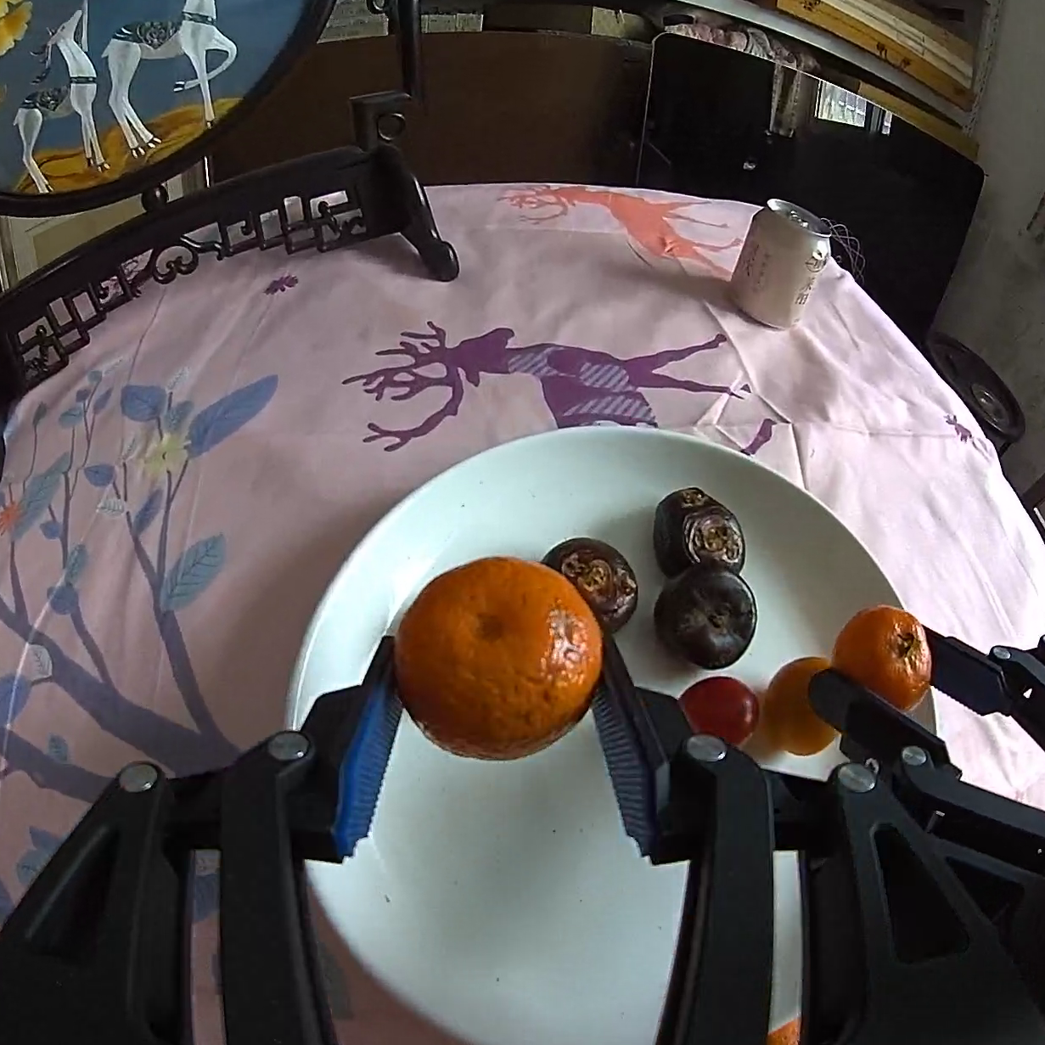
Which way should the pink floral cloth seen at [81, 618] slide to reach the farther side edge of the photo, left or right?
Right

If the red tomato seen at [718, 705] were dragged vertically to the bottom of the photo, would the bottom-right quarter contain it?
Yes

